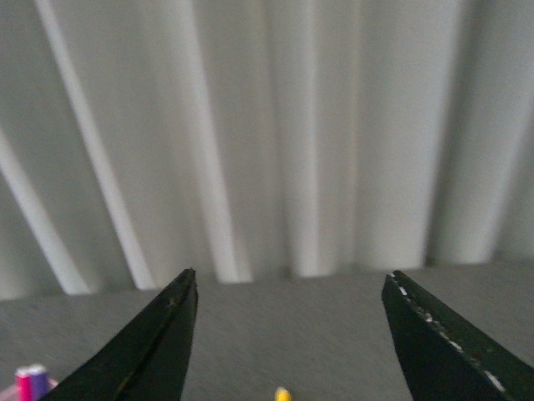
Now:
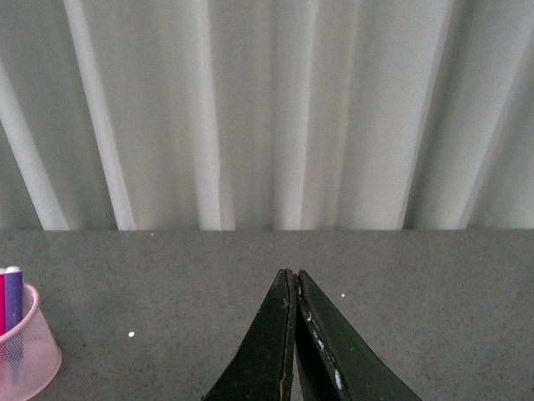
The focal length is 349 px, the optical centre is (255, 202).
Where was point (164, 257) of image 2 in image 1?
hidden
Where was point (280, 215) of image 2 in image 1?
[296, 262]
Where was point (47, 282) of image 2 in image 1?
[73, 356]
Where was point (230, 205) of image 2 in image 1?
[245, 257]
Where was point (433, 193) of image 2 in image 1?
[452, 228]
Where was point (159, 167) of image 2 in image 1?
[172, 226]
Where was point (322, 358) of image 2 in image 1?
on the gripper
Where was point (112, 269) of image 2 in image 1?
hidden
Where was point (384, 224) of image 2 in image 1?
[404, 263]
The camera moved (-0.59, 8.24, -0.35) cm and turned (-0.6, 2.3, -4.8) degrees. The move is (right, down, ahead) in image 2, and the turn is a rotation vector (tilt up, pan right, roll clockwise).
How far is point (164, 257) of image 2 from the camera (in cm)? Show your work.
Match in image 1: hidden, so can't triangulate
Depth by eye ≈ 56.9 cm
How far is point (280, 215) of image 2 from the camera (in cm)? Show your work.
Match in image 1: (296, 262)
Lens distortion: small
Corrected for the turn = (296, 262) rotated by (0.6, -2.3, 4.8) degrees = (277, 261)
Shift in y = 261 - 215 = 46 px
Pixels from centre = 261 - 202 = 59 px
Depth = (focal length · move down - pixels from centre · move ahead) / shift = (349 · 8.24 - 59 · (-0.35)) / 46 = (2875.76 - (-20.65)) / 46 = 2896.41 / 46 = 63.0 cm
